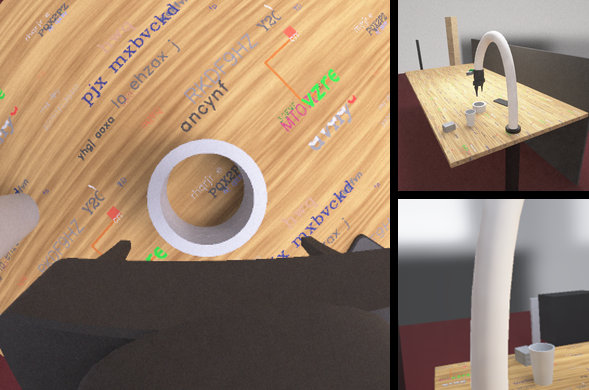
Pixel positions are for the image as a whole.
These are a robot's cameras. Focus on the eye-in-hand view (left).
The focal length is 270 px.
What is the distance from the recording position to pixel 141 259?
0.281m

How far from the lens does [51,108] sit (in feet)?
0.819

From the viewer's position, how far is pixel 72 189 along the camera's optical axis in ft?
0.874

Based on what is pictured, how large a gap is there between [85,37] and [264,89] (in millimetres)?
190

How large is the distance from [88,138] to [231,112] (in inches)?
5.63

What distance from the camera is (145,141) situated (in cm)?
25.7

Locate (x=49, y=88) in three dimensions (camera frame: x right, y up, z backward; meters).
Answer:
(-0.154, 0.112, -0.245)

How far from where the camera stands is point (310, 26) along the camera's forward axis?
0.755 feet

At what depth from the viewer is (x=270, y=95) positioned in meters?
0.246

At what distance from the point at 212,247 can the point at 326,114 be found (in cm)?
17.6

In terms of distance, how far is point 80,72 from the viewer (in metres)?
0.243

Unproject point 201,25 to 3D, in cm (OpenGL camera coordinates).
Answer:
(0.6, 16.6, -23.3)

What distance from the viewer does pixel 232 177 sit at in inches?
10.35

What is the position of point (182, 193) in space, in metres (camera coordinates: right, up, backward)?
(-0.012, 0.002, -0.266)

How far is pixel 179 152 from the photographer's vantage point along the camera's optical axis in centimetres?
21.1
